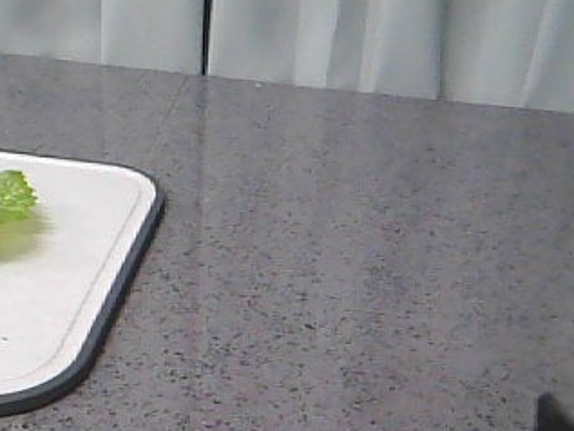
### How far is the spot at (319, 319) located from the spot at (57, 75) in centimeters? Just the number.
38.3

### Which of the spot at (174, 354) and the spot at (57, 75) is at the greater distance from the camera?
spot at (57, 75)

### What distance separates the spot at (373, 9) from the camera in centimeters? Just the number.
72.8

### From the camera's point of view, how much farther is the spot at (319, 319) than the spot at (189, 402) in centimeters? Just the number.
6.7

